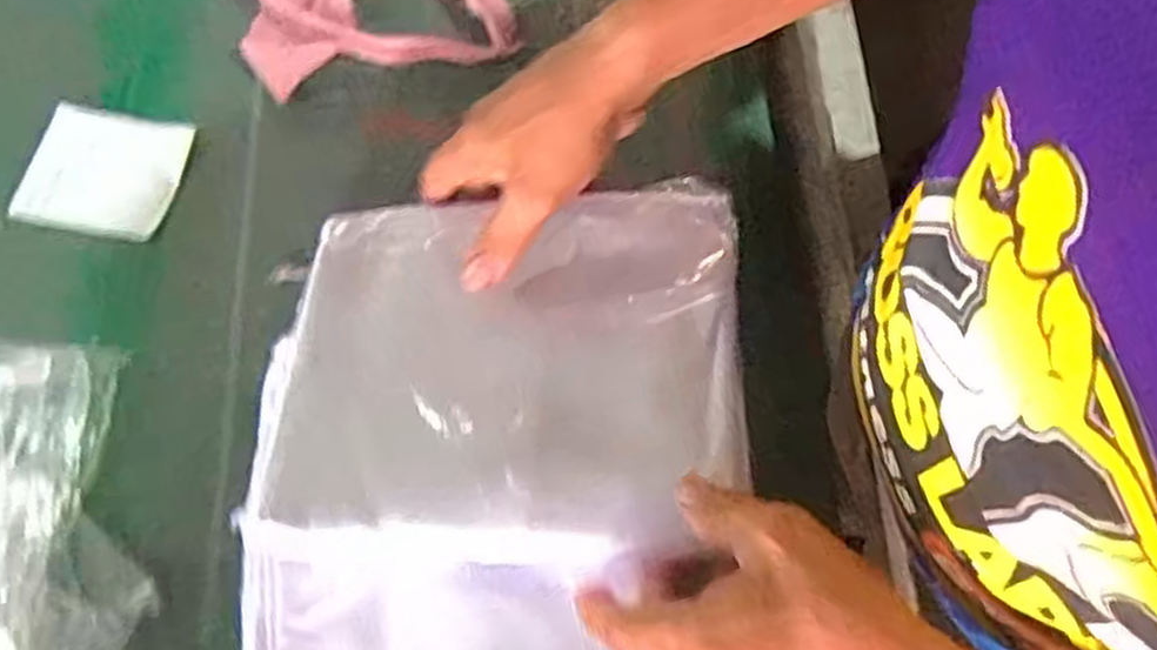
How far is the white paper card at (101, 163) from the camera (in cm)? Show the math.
Edges: (29, 161), (180, 187)
Real size: about 9.9 cm
Apparent size = sqrt((180 - 29)^2 + (187 - 161)^2) = 153 px
Focal length: about 930 px
Depth = focal length * real size / apparent size = 930 * 9.9 / 153 = 60.2 cm
